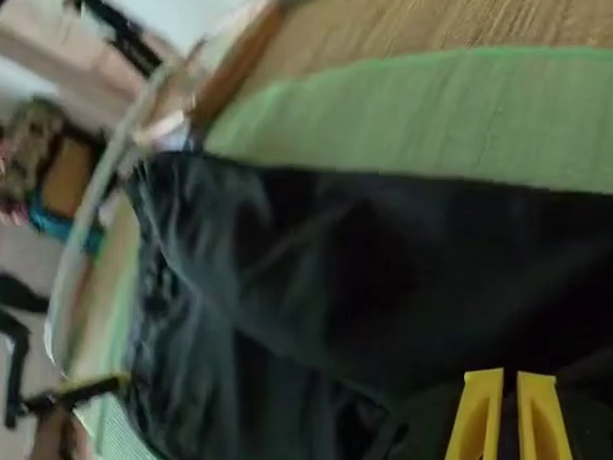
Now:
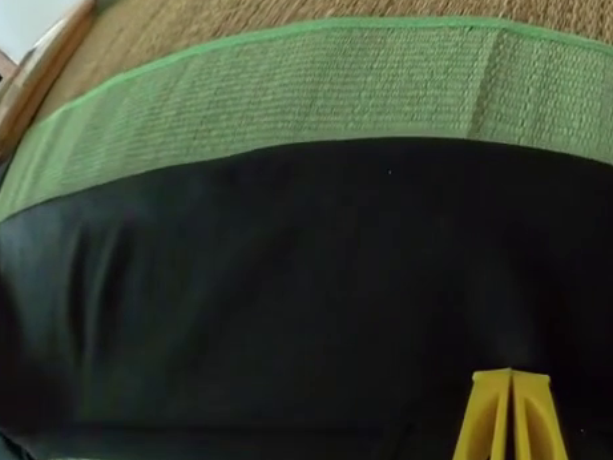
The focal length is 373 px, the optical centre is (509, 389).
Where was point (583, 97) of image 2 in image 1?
out of view
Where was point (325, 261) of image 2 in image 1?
out of view
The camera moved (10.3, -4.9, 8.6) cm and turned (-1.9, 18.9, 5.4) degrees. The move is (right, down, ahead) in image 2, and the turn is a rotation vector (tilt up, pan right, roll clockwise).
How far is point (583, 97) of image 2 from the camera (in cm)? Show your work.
In image 1: out of view, so can't triangulate
Depth ≈ 19.0 cm
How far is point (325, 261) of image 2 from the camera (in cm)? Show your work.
In image 1: out of view, so can't triangulate
Depth ≈ 16.7 cm
